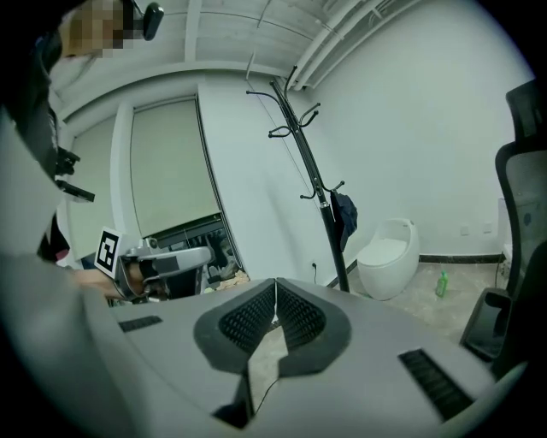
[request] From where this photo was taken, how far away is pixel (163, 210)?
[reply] It's roughly 94.5cm from the lens.
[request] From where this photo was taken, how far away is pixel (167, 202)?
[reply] It's roughly 96.5cm from the lens.
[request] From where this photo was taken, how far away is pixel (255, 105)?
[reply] It's roughly 117.3cm from the lens.
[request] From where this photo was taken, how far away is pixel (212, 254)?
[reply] It's roughly 18.0cm from the lens.
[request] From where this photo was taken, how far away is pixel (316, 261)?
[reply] It's roughly 126.1cm from the lens.
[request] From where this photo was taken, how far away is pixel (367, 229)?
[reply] It's roughly 154.9cm from the lens.
